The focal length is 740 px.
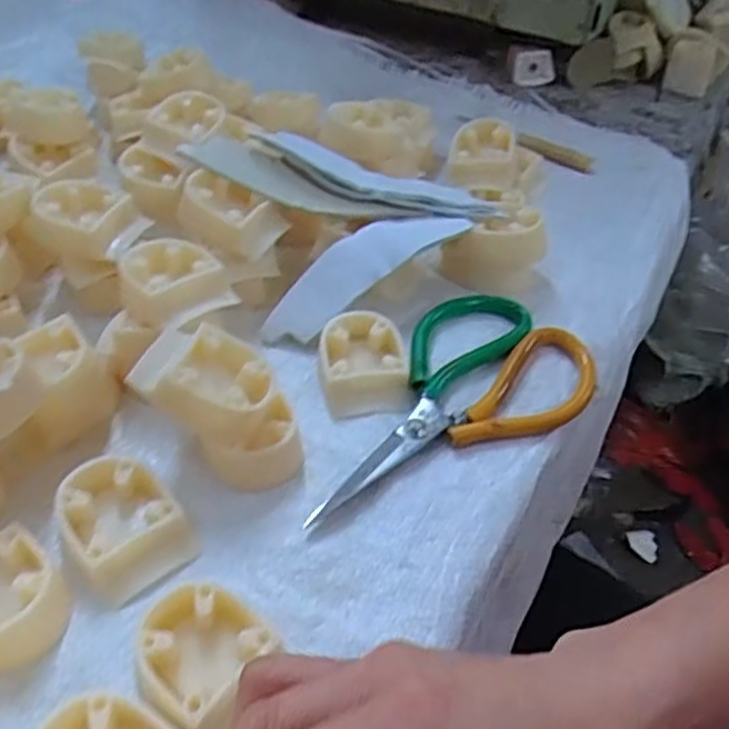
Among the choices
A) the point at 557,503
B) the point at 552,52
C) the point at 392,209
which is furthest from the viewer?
the point at 552,52

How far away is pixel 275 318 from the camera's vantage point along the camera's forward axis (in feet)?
1.415

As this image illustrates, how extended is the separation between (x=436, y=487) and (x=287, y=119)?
0.352 m

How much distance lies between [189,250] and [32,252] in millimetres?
124

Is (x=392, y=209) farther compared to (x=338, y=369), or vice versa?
(x=392, y=209)

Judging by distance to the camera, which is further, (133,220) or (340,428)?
(133,220)

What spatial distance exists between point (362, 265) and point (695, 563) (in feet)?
3.184

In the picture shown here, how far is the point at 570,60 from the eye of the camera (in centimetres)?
72.6

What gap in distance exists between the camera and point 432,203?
46.0cm

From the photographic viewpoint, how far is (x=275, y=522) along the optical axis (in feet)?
1.128

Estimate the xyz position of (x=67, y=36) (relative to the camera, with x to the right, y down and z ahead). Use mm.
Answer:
(-274, -303, 686)

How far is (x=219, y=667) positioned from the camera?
0.938 feet

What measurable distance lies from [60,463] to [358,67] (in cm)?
49.7

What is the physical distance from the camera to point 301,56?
2.359 ft

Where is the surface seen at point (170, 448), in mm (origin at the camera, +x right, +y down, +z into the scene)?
(-98, 42, 375)

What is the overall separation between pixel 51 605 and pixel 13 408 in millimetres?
84

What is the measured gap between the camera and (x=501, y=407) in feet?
1.312

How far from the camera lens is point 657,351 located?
43.50 inches

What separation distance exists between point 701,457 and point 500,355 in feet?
3.236

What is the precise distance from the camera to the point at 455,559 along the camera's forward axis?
333 millimetres

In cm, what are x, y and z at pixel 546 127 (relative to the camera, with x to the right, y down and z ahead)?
(16.1, -21.1, 66.0)

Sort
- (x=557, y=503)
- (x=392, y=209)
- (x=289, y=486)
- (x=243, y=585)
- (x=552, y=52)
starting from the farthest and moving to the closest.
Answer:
(x=552, y=52)
(x=392, y=209)
(x=557, y=503)
(x=289, y=486)
(x=243, y=585)

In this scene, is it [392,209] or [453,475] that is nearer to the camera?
[453,475]
